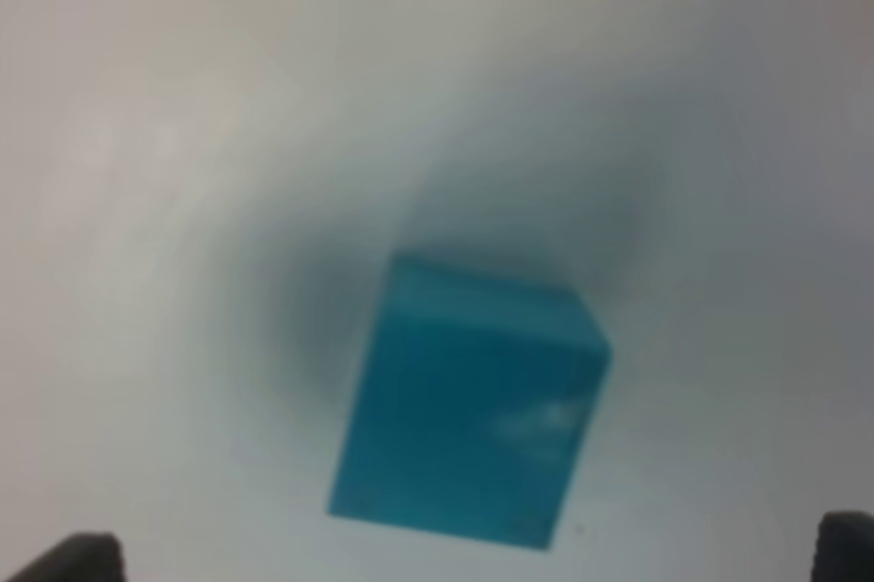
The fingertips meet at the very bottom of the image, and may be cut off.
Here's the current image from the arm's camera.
Question: how far do my fingers have to go to hit the blue block, each way
No need to be exact. Answer in a sentence.
Answer: For the tool tip to get to the blue block, move it 1 cm right, 2 cm up and 3 cm forward.

